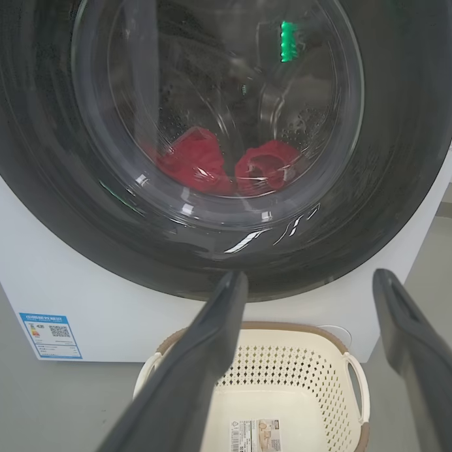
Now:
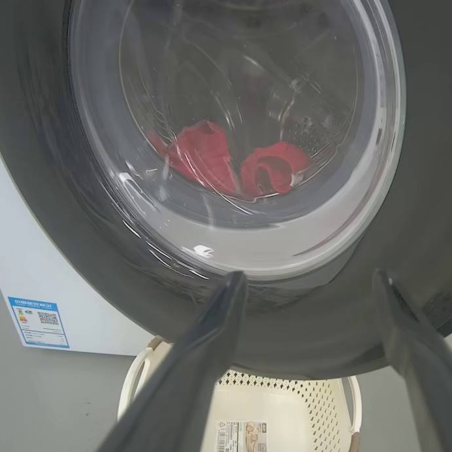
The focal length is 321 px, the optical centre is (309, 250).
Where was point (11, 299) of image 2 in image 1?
[22, 315]
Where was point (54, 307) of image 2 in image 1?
[64, 319]
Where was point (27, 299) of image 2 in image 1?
[38, 314]
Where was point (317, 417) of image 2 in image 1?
[328, 410]
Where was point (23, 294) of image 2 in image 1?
[33, 309]
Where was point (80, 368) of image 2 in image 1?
[93, 377]
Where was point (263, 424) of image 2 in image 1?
[275, 421]
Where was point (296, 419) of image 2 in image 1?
[307, 414]
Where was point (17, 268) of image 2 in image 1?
[26, 284]
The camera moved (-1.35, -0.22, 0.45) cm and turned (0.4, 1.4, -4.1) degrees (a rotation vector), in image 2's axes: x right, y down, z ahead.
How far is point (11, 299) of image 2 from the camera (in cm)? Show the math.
In image 1: (22, 315)
Lens distortion: too large to triangulate
Depth ~ 42.5 cm
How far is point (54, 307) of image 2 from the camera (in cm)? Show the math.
In image 1: (64, 319)
Lens distortion: too large to triangulate
Depth ~ 44.0 cm
